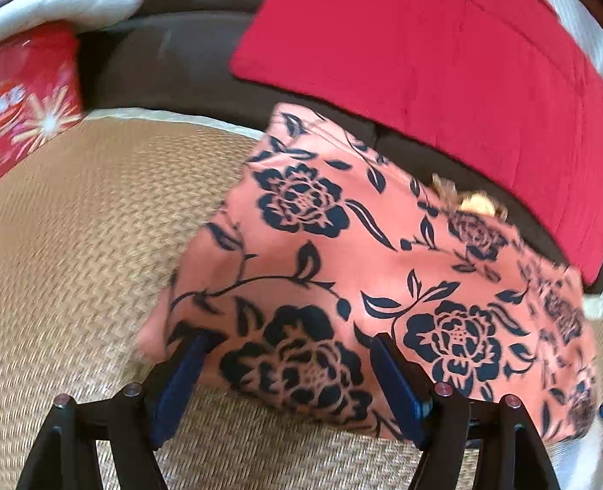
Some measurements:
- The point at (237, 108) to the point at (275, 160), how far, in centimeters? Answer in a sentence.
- The point at (275, 160) lies at a distance from the point at (237, 108) of about 19.3 cm.
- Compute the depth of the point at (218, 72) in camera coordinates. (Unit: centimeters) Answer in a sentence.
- The camera sees the point at (218, 72) at a depth of 30.4 cm.
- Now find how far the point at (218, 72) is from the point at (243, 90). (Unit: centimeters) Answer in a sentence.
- In the real scene, the point at (243, 90) and the point at (218, 72) are separated by 4.9 cm, point to point.
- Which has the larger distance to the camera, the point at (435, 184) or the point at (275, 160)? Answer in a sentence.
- When the point at (435, 184) and the point at (275, 160) are compared by camera distance, the farther is the point at (435, 184).
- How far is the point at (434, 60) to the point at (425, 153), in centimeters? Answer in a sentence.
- The real-world distance between the point at (434, 60) and the point at (425, 153) is approximately 14.6 cm.
